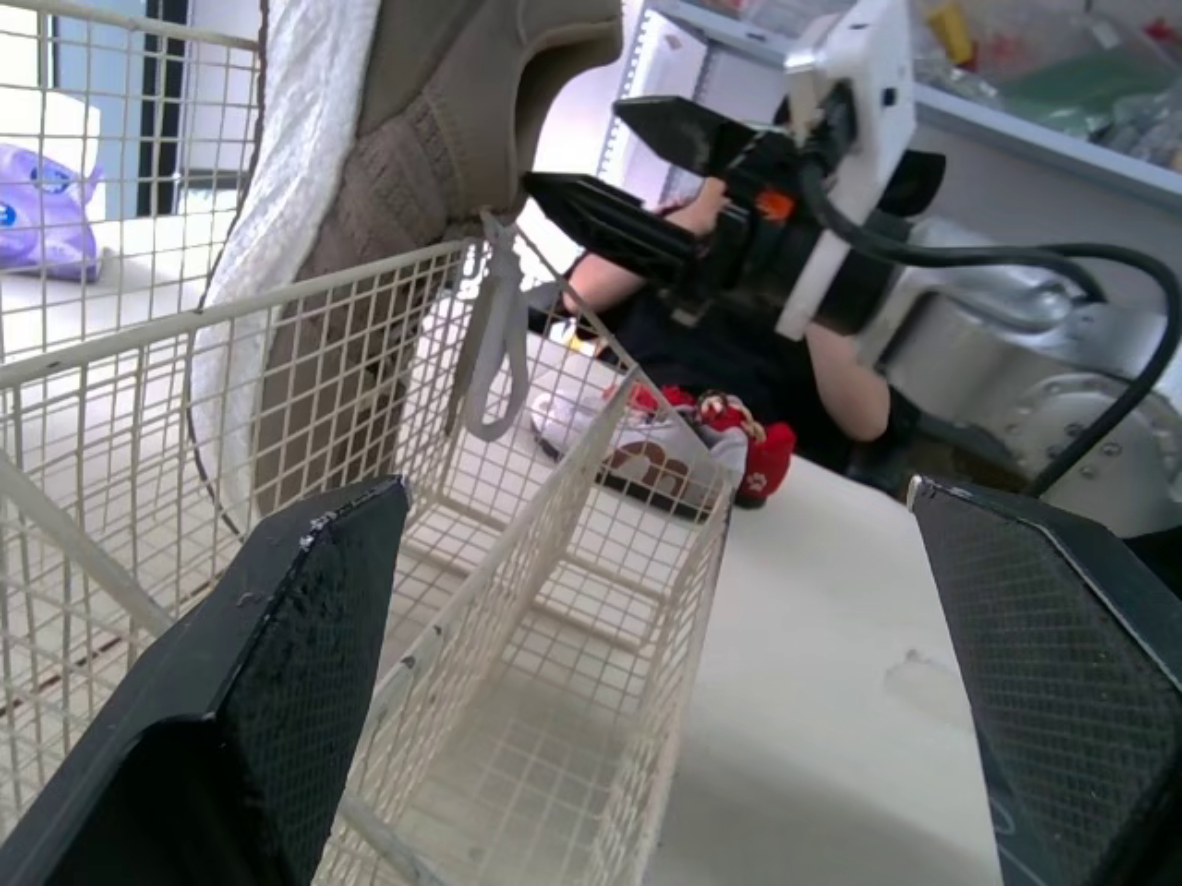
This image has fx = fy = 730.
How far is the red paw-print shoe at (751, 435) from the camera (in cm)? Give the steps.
Physical size ≈ 8.2 cm
Opposite edges: (735, 397), (775, 491)
Size in pixels = √((775 − 735)² + (491 − 397)²) = 102 px
Distance = focal length × physical size / size in pixels = 730 × 8.2 / 102 = 58.7 cm
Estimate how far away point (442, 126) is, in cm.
22.7
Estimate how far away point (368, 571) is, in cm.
8.6
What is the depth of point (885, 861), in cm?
32.5
